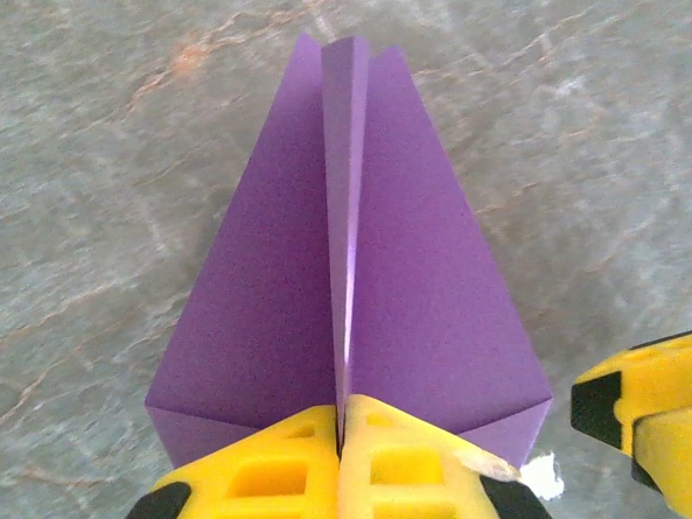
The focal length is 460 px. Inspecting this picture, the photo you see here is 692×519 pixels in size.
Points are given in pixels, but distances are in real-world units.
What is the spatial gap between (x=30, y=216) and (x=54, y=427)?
0.064m

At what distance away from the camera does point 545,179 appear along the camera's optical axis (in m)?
0.237

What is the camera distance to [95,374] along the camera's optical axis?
141mm

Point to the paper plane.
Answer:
[349, 265]

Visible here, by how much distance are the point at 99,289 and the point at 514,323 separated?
0.125m

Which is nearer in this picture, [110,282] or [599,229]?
[110,282]

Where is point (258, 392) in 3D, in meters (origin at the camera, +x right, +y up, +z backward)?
(-0.021, -0.032, -0.109)

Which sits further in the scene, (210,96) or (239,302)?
(210,96)

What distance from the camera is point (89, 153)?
150 millimetres

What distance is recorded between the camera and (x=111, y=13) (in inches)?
6.33

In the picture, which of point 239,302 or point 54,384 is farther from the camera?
point 54,384

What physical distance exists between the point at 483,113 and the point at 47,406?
216mm

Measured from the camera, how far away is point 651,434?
3.85 inches

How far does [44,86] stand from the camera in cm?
14.8

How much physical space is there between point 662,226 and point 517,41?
0.457ft

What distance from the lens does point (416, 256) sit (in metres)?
0.116

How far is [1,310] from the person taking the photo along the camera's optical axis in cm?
13.4

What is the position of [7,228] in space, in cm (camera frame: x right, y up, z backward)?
(-10.3, 1.0, -13.8)
